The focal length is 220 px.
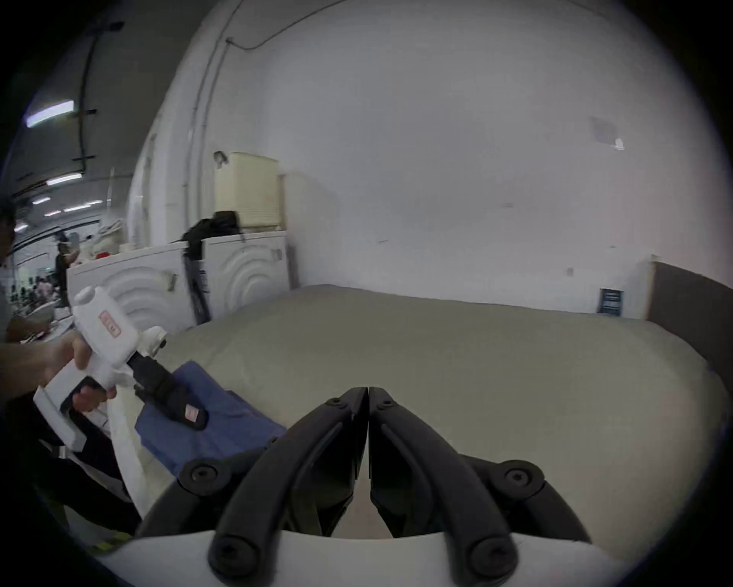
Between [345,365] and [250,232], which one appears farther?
[250,232]

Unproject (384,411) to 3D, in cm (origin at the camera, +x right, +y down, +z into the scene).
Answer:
(0.7, 4.9, 8.2)

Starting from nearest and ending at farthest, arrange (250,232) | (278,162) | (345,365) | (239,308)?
(345,365) < (239,308) < (250,232) < (278,162)

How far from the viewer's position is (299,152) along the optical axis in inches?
48.82

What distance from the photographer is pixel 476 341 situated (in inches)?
21.27

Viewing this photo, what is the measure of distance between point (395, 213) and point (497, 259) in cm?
55.8

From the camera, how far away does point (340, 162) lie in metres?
1.134

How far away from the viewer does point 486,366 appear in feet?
1.377

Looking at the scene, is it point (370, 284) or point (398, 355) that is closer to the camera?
point (398, 355)

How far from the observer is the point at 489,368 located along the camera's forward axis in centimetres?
41.2

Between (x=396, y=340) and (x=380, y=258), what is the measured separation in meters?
0.687

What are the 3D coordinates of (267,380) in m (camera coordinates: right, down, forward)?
(-0.211, 0.183, 0.408)

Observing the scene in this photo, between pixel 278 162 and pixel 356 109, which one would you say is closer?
pixel 356 109

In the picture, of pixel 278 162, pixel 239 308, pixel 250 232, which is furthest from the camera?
pixel 278 162

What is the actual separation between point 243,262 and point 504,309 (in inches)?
47.28

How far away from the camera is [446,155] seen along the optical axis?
0.868 metres

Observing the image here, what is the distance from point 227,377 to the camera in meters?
0.405

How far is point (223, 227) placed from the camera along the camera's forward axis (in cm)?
89.0

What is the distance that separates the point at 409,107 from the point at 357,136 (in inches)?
13.43

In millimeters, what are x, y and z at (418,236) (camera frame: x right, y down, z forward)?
(263, -289, 1050)

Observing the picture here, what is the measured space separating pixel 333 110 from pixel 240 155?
0.643 m

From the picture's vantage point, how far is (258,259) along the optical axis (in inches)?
40.08

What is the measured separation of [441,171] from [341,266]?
78.1 centimetres
